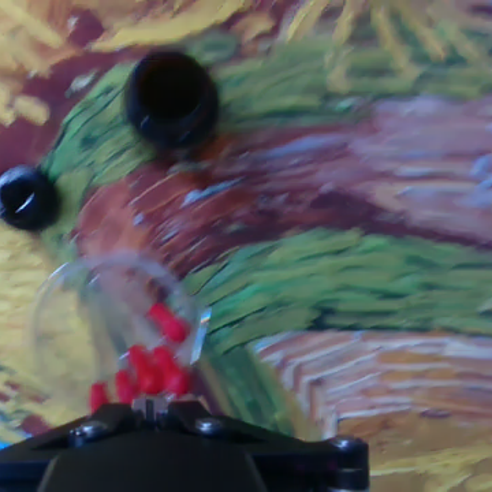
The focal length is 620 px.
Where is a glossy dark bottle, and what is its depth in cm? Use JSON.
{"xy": [171, 94], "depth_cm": 32.4}
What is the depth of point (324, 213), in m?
0.408
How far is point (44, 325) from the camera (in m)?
0.417
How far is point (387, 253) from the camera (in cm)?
40.7
